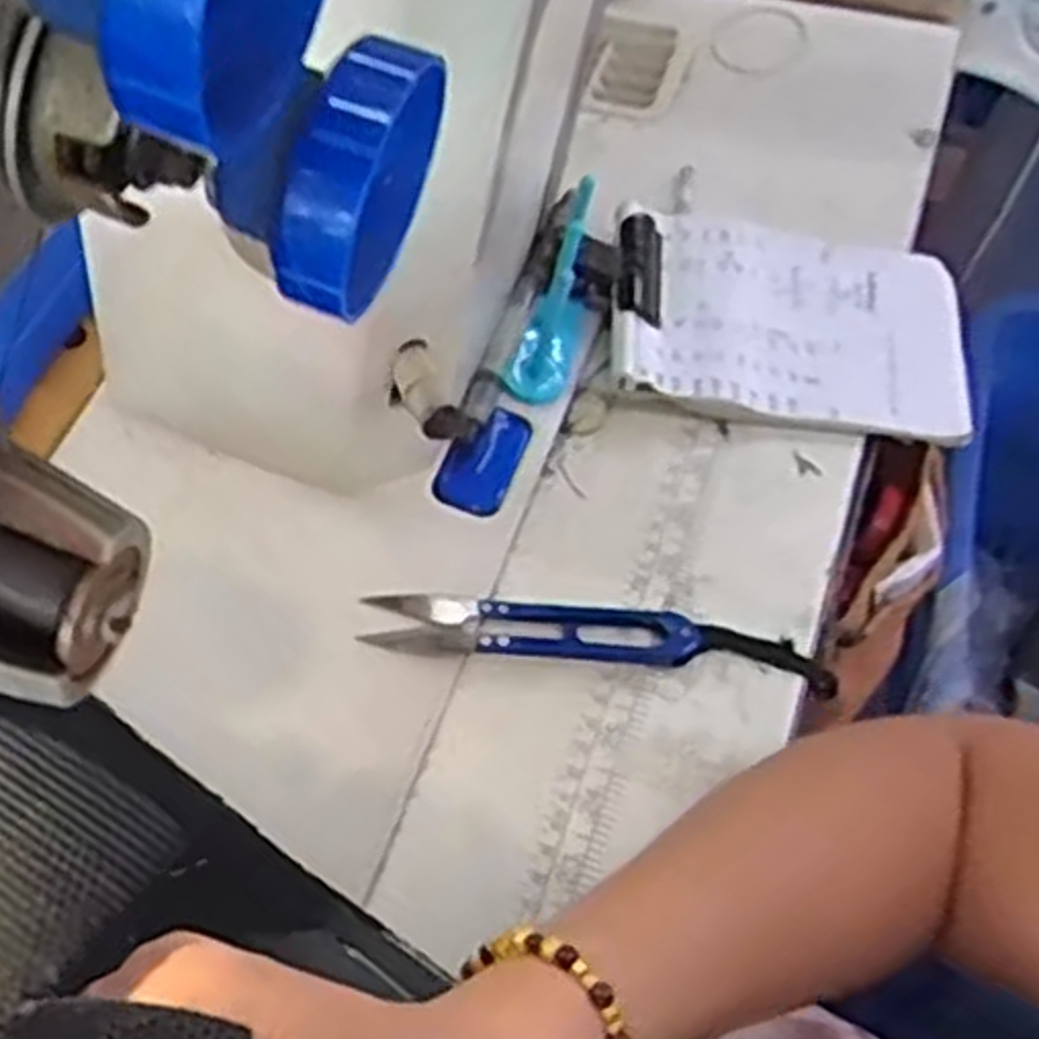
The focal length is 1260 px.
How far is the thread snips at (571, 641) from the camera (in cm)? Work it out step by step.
Opposite edges: (361, 603), (818, 663)
True span ≈ 16.7 cm
Span in pixels = √((818 − 361)² + (663 − 603)²) = 461 px
Distance = focal length × true span / span in pixels = 1260 × 16.7 / 461 = 45.6 cm
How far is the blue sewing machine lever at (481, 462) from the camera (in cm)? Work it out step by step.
Opposite edges: (502, 407), (457, 510)
True span ≈ 4.6 cm
Span in pixels = √((502 − 457)² + (510 − 407)²) = 112 px
Distance = focal length × true span / span in pixels = 1260 × 4.6 / 112 = 51.8 cm
